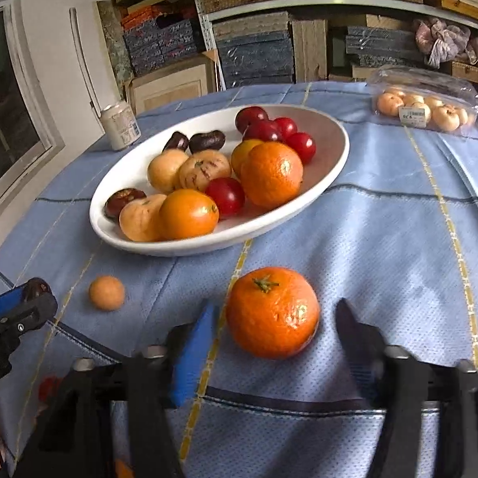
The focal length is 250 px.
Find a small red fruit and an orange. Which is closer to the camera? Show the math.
Small red fruit: pixel (301, 142), depth ≈ 20.5 cm
Orange: pixel (272, 307), depth ≈ 10.3 cm
Compare the depths: 10.3 < 20.5
Closer: orange
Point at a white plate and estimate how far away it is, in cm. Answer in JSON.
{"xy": [252, 222], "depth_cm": 13.5}
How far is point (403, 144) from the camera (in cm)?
24.9
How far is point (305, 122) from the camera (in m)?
0.253
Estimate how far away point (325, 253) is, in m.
0.160
